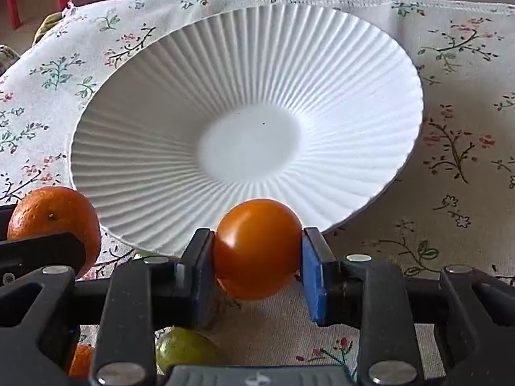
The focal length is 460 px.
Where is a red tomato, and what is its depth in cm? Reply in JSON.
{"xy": [258, 240], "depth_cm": 13.4}
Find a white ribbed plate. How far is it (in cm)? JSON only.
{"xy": [298, 106], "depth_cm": 29.4}
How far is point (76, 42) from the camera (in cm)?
41.6
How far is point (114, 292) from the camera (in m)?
0.082
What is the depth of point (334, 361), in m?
0.183
